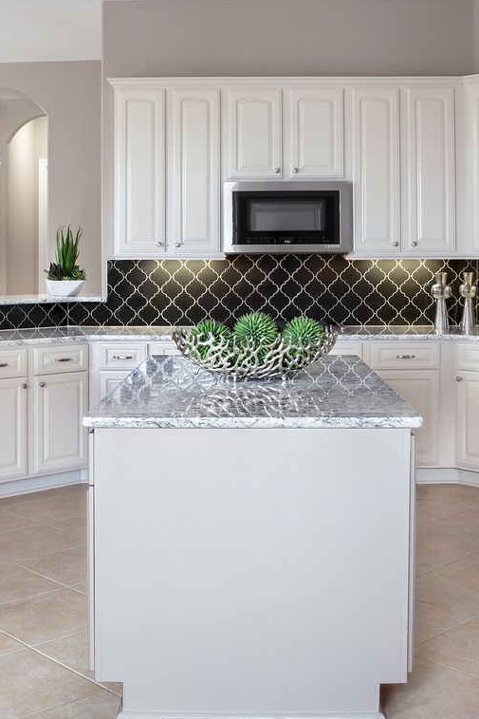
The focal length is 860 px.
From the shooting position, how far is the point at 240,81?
502 cm

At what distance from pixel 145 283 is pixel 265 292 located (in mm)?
756

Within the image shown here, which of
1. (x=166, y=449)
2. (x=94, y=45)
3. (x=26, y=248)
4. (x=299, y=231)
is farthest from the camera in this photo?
(x=26, y=248)

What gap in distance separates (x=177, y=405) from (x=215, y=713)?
2.70 feet

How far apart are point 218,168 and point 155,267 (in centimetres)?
77

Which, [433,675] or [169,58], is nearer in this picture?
[433,675]

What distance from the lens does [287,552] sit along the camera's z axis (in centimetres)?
224

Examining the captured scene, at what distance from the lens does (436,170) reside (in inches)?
199

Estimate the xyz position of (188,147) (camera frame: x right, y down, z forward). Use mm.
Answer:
(-301, -1248, 5073)

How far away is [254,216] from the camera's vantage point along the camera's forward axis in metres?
5.01

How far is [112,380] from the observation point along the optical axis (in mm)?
5035

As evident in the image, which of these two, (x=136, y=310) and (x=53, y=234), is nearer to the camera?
(x=136, y=310)

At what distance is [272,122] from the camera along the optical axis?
16.5 ft

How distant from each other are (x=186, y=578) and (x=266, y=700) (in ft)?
1.30

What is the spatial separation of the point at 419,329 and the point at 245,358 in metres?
2.80

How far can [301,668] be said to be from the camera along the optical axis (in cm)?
227

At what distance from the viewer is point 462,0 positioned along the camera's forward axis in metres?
5.28

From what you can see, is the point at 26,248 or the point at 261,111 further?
the point at 26,248

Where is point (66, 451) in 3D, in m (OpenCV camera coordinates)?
(-0.99, 0.52, 4.96)

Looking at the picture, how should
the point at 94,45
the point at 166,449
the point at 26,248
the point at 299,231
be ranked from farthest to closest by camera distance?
the point at 26,248, the point at 94,45, the point at 299,231, the point at 166,449

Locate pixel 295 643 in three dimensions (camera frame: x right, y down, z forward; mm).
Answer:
(146, 742, 2260)

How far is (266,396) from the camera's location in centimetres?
247

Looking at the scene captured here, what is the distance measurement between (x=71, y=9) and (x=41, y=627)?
13.5 feet
